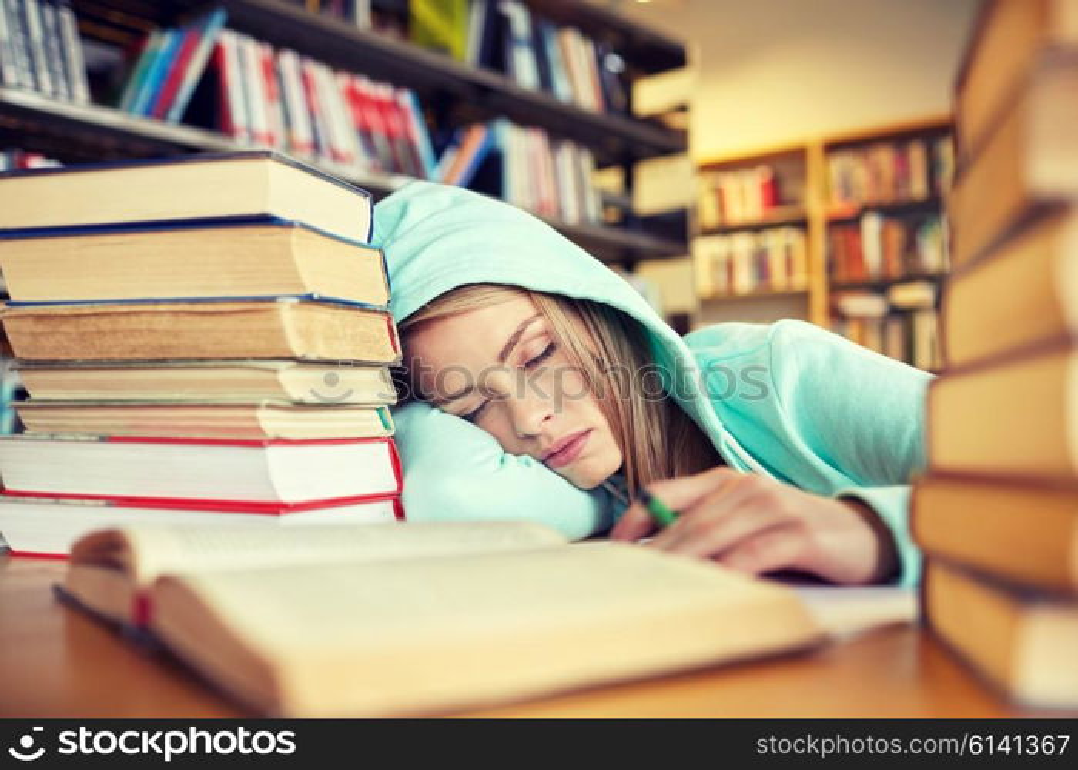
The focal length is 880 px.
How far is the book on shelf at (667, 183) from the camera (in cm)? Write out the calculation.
Endpoints: (633, 186), (695, 186)
Actual size ≈ 24.0 cm
Size in pixels = 695 - 633 = 62 px
Depth = focal length · actual size / size in pixels = 880 · 24.0 / 62 = 340.6 cm
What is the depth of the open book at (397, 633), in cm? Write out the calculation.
Endpoints: (76, 599), (805, 604)
Actual size ≈ 28.3 cm
Size in pixels = √((805 - 76)² + (604 - 599)²) = 729 px
Depth = focal length · actual size / size in pixels = 880 · 28.3 / 729 = 34.2 cm
